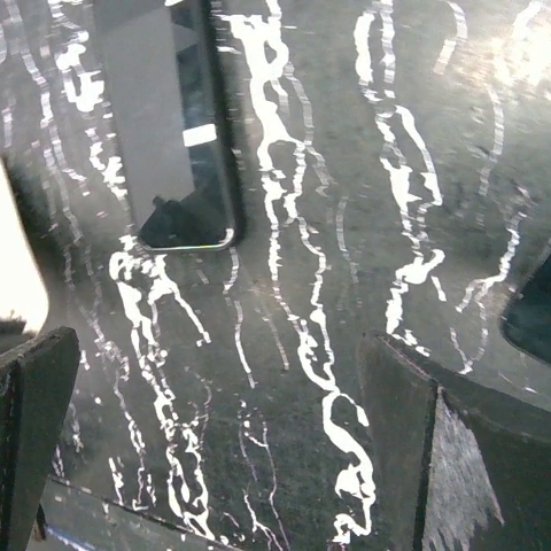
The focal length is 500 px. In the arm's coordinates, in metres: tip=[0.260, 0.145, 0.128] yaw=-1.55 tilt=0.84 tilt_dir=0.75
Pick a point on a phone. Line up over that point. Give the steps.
Phone: at (164, 85)
Going straight down, the gripper lands at: (363, 264)
Offset right in the picture ≈ -0.111 m
Offset up in the picture ≈ 0.085 m
Picture right, in the arm's axes = (cos(yaw), sin(yaw)) = (cos(-1.55), sin(-1.55)) = (0.021, -1.000)
Picture up, in the arm's axes = (-sin(yaw), cos(yaw)) = (1.000, 0.021)
Move = offset right * picture right + offset up * picture up = -0.111 * (0.021, -1.000) + 0.085 * (1.000, 0.021) = (0.083, 0.113) m
Goal = tip + move = (0.260, 0.145) + (0.083, 0.113) = (0.343, 0.258) m
Length of the move = sqrt(0.083^2 + 0.113^2) = 0.140 m
Lined up to begin with (within 0.02 m)? 0.140 >= 0.02, so no
